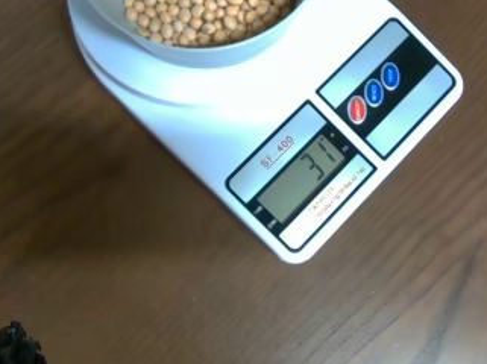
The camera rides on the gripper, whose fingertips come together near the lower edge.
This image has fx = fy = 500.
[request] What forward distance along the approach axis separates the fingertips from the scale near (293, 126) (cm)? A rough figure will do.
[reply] 19 cm.
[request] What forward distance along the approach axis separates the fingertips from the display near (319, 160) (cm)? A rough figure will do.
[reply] 18 cm.
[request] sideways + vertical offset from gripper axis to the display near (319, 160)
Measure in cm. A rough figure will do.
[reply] Go 2 cm to the right and 3 cm down.
